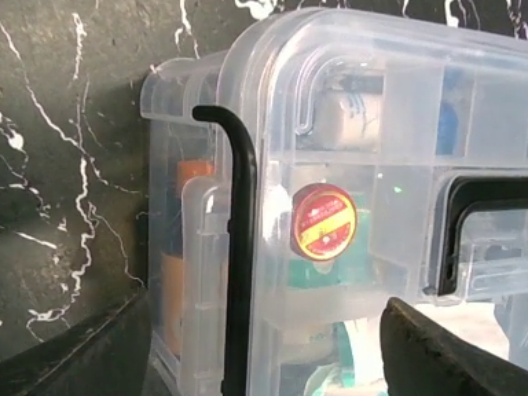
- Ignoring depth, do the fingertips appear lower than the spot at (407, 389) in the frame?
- No.
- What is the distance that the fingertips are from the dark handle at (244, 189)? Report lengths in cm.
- About 3.3 centimetres straight-line.
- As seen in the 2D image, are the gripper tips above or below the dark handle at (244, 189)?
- The gripper tips appear below the dark handle at (244, 189) in the 2D image.
